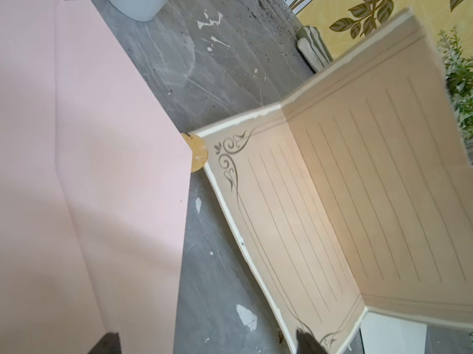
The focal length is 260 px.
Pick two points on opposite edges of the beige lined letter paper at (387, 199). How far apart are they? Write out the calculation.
Actual size ≈ 15.7 cm
Endpoints: (248, 261), (469, 163)
Size in the image = sqrt((469 - 248)^2 + (261 - 163)^2) = 242 px
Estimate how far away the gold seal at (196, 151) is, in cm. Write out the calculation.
Actual size ≈ 2.3 cm
Endpoints: (192, 133), (201, 168)
Size in the image = sqrt((201 - 192)^2 + (168 - 133)^2) = 36 px
Distance from the camera = focal length * actual size / size in the image = 260 * 2.3 / 36 = 16.6 cm
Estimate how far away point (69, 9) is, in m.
0.163
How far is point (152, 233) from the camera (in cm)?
15.0
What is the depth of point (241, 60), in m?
0.291
